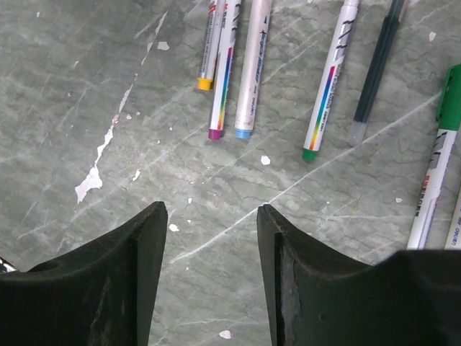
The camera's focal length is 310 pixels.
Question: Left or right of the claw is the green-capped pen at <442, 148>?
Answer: right

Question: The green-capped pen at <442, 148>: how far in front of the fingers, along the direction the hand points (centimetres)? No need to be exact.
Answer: 6 centimetres

